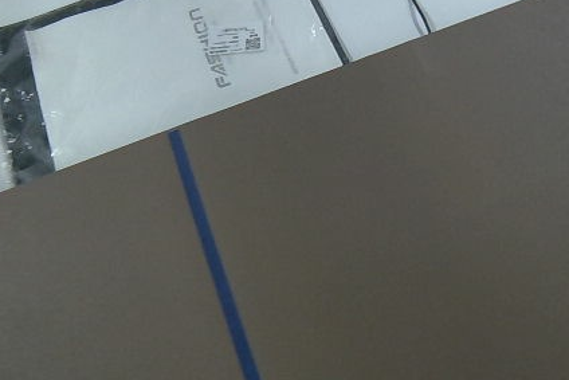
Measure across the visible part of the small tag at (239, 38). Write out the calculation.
True size ≈ 5.9 cm
Edge pixels: (209, 41), (263, 36)
Apparent size = √((263 - 209)² + (41 - 36)²) = 54 px
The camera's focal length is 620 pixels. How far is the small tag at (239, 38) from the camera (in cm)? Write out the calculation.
Distance from the camera = focal length × true size / apparent size = 620 × 5.9 / 54 = 67.7 cm
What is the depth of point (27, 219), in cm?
47.7
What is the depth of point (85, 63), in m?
0.67
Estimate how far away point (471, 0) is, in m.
0.67
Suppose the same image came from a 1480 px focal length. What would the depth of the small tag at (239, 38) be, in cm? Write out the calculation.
Distance from the camera = focal length × true size / apparent size = 1480 × 5.9 / 54 = 161.7 cm
